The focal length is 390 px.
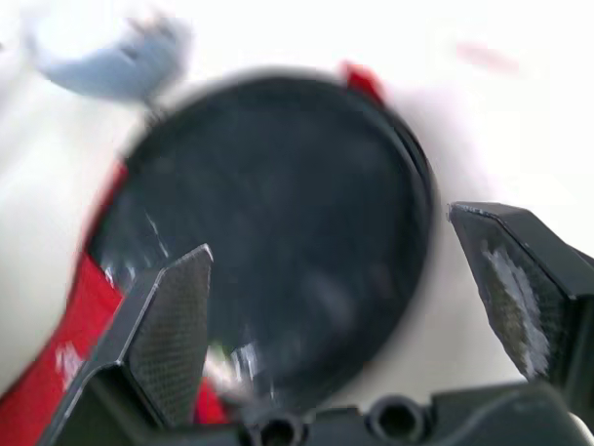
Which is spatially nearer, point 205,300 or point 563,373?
point 563,373

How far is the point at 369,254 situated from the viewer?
177 millimetres

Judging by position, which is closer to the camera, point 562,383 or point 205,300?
point 562,383

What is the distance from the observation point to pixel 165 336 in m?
0.073

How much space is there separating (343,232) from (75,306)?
14.3 centimetres

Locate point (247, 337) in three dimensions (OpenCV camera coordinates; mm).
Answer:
(-23, 53, 177)

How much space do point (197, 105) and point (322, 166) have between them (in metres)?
0.086

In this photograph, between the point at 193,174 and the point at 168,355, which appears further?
the point at 193,174

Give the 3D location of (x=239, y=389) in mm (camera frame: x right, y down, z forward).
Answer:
(-25, 73, 169)

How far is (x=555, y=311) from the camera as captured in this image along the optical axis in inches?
2.47

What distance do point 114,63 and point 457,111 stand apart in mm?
208

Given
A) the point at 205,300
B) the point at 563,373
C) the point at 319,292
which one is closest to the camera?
the point at 563,373

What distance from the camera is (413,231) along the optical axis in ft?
0.576

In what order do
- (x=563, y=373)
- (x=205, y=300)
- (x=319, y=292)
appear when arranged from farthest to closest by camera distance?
(x=319, y=292), (x=205, y=300), (x=563, y=373)

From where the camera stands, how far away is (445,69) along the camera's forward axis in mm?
213

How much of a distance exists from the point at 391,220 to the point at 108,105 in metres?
0.190

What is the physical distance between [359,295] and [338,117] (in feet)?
0.306

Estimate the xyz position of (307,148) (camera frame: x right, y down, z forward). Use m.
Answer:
(0.006, -0.039, 0.203)

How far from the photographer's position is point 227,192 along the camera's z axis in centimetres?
20.6

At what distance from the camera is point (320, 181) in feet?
0.641

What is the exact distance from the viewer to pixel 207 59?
242 mm

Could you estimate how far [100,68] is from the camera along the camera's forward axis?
241 mm

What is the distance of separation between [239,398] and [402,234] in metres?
0.102
